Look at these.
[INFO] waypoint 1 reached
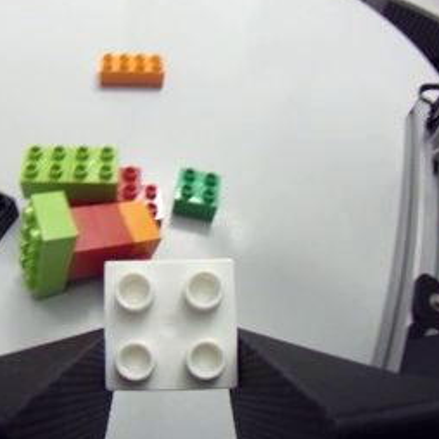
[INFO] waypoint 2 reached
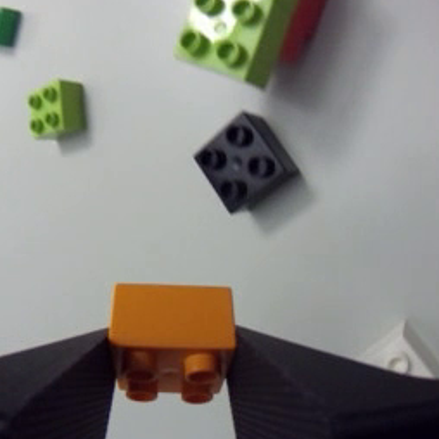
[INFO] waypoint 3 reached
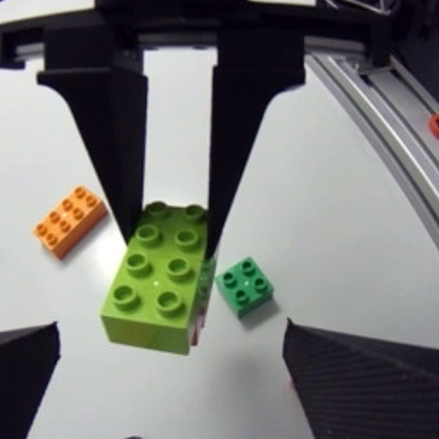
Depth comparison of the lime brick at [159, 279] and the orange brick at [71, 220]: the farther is the orange brick.
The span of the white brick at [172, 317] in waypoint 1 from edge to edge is 1.3 inches.
